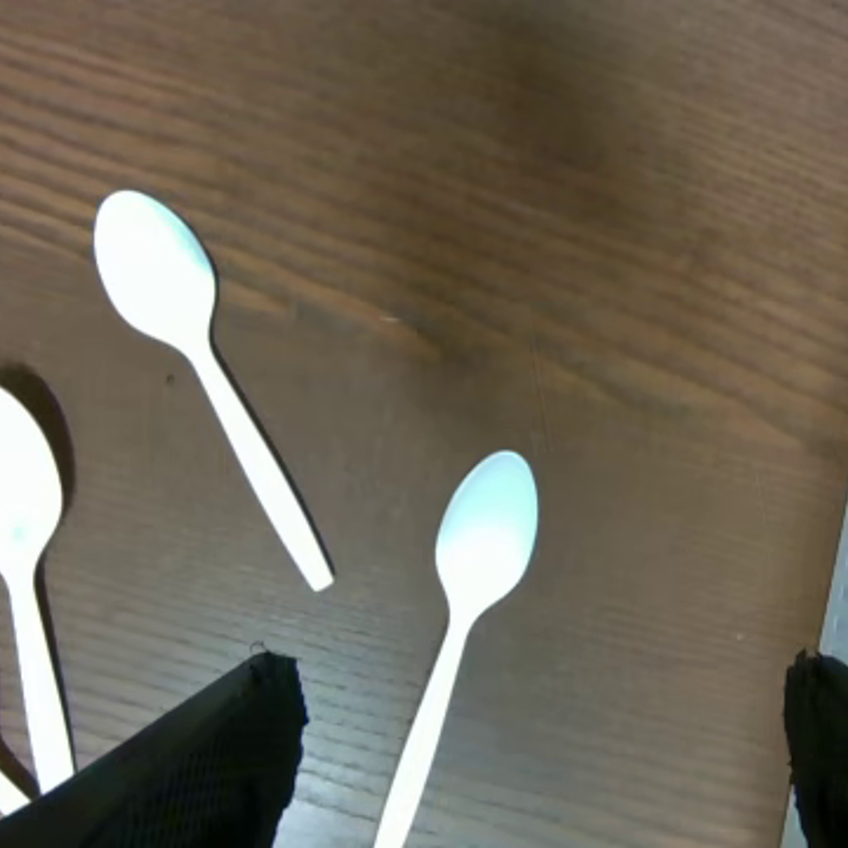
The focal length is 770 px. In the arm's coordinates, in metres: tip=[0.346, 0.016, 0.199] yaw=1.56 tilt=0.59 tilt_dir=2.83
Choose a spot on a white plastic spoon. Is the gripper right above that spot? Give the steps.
White plastic spoon: pixel (486, 540)
Spot straight below the gripper: (428, 563)
Gap right in the picture ~ 0.023 m
Gap up in the picture ~ 0.009 m
Picture right, in the arm's axes = (cos(yaw), sin(yaw)) = (cos(1.56), sin(1.56)) = (0.011, 1.000)
Picture up, in the arm's axes = (-sin(yaw), cos(yaw)) = (-1.000, 0.011)
Move = gap right * picture right + gap up * picture up = 0.023 * (0.011, 1.000) + 0.009 * (-1.000, 0.011) = (-0.009, 0.023) m
New position = tip + move = (0.346, 0.016) + (-0.009, 0.023) = (0.337, 0.039) m
Distance to move = sqrt((-0.009)**2 + 0.023**2) = 0.025 m
Lined up (within 0.02 m)? 0.025 >= 0.02, so no
